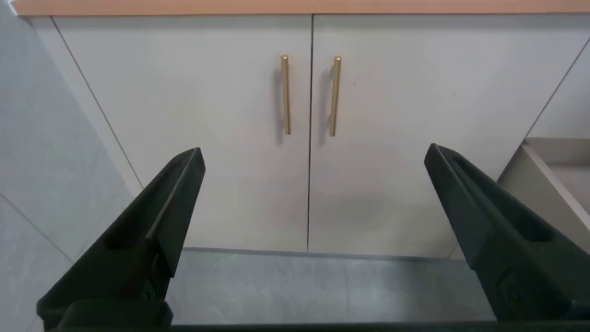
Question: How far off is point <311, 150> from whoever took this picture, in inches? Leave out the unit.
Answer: 23

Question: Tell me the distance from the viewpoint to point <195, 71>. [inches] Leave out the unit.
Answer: 18

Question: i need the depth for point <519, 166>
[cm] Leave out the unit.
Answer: 58

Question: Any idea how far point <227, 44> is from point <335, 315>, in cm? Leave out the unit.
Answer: 73

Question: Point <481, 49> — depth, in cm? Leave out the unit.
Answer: 43

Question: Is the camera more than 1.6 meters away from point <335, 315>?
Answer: No.

